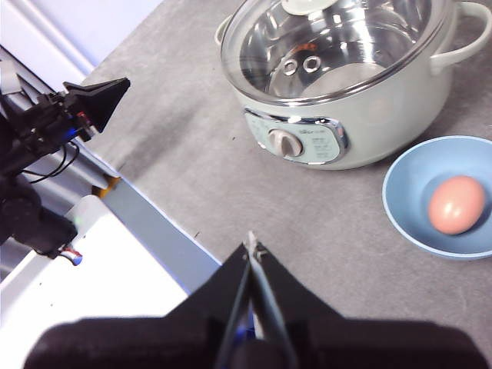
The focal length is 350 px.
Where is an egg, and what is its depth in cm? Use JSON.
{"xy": [457, 205], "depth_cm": 31.8}
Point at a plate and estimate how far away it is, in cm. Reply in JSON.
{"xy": [411, 211], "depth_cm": 35.3}
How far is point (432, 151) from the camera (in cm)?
34.4
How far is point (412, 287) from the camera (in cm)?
33.0
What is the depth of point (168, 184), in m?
0.526
